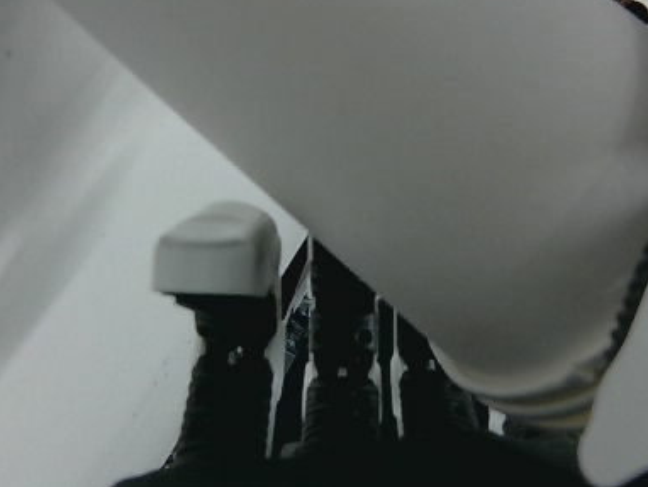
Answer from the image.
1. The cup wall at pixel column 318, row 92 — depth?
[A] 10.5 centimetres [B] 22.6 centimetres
[A]
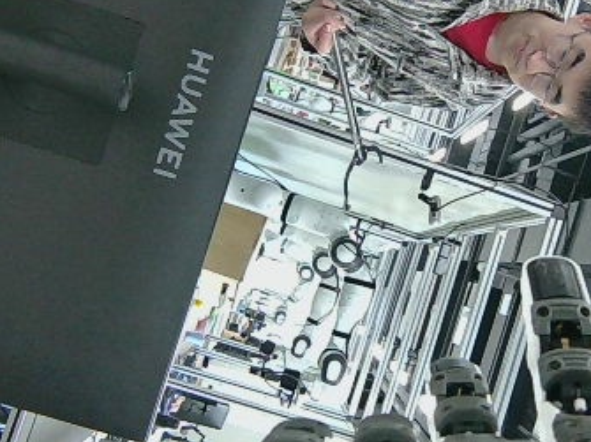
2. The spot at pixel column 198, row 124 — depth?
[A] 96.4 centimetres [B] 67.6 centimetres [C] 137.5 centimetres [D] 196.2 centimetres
[B]
